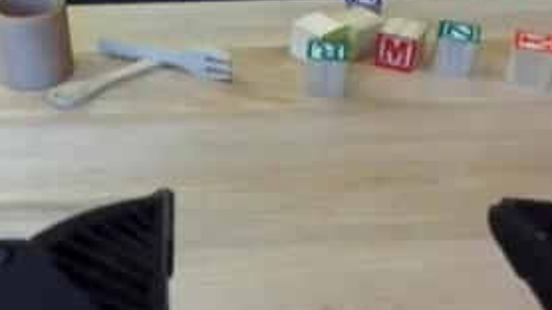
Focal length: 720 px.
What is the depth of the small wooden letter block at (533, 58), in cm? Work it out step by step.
Physical size ≈ 3.8 cm
Edges: (527, 86), (539, 33)
Size in the image = √((539 - 527)² + (86 - 33)²) = 54 px
Depth = focal length · physical size / size in the image = 720 · 3.8 / 54 = 50.7 cm
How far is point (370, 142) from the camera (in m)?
0.47
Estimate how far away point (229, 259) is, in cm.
39.2
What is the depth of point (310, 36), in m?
0.54
